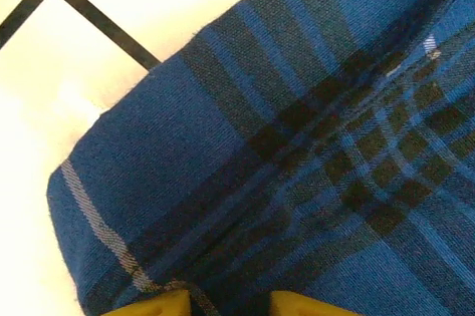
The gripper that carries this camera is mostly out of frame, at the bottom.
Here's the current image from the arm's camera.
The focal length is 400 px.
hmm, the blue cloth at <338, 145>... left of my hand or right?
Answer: Right, judging by the image.
